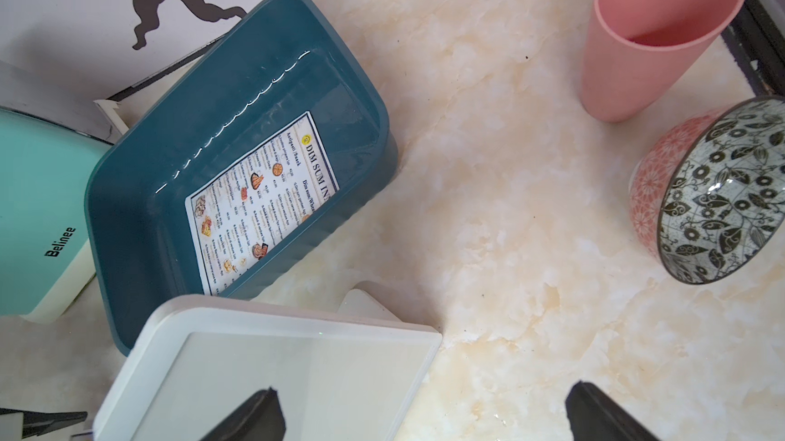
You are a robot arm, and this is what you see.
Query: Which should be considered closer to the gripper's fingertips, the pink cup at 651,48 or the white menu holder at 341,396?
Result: the white menu holder
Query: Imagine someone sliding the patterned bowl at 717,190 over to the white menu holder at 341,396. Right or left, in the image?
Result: left
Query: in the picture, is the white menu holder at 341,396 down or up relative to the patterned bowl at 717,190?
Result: down
